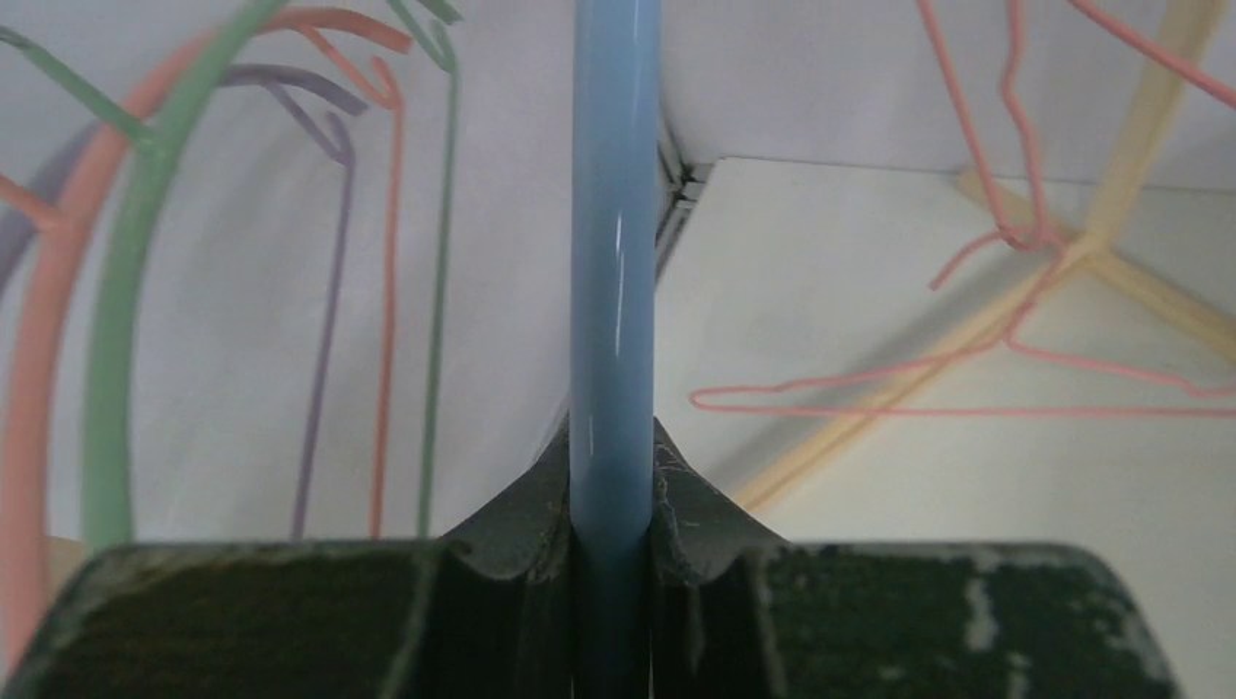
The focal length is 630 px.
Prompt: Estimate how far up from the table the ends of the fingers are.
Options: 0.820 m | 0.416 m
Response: 0.416 m

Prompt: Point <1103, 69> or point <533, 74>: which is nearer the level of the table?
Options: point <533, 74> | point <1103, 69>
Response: point <1103, 69>

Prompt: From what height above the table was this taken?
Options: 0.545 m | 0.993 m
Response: 0.545 m

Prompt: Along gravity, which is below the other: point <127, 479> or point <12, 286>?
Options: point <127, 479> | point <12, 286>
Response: point <127, 479>

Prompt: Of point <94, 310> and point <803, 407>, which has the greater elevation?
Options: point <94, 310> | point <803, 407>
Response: point <94, 310>

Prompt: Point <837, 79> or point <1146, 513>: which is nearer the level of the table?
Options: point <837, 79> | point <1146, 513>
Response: point <1146, 513>

